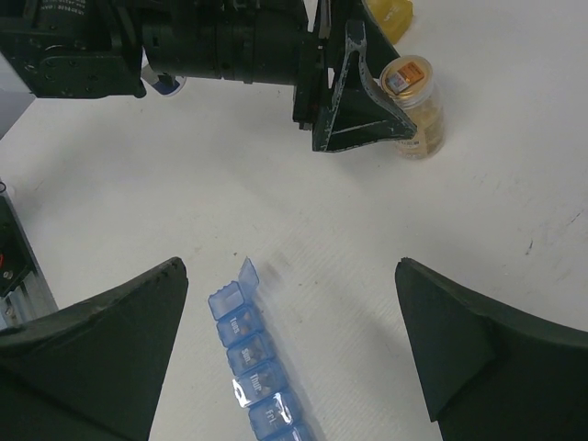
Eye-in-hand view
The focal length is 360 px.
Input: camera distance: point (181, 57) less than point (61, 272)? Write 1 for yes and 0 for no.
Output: 1
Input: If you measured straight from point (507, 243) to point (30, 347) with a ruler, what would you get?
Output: 31.9 centimeters
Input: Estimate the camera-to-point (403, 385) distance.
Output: 29.0 centimeters
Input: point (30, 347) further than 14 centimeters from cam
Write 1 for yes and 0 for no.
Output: 0
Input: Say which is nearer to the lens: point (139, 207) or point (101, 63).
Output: Point (101, 63)
